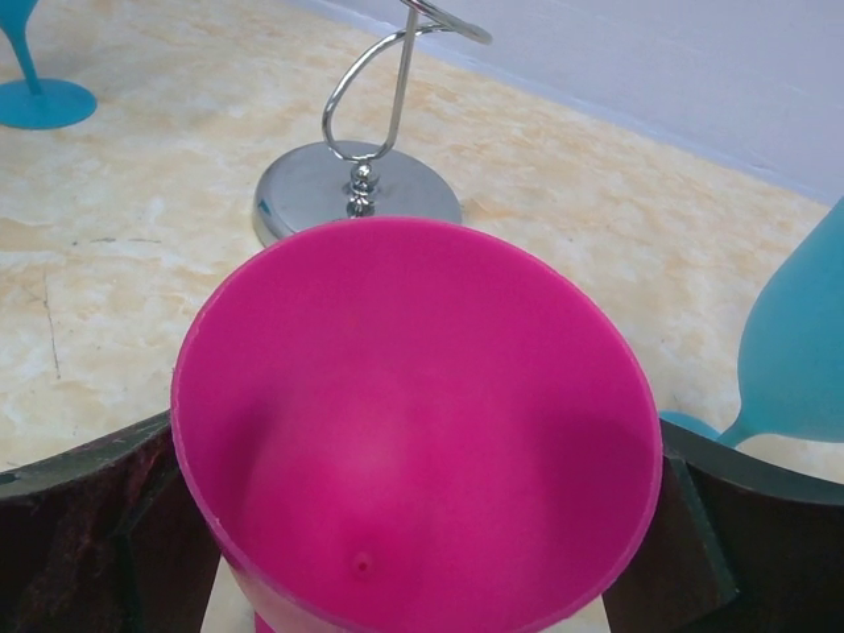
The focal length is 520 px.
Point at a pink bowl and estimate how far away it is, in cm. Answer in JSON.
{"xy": [422, 422], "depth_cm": 13.9}
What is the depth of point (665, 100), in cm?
56.1
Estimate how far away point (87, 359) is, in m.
0.258
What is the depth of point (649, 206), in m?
0.466
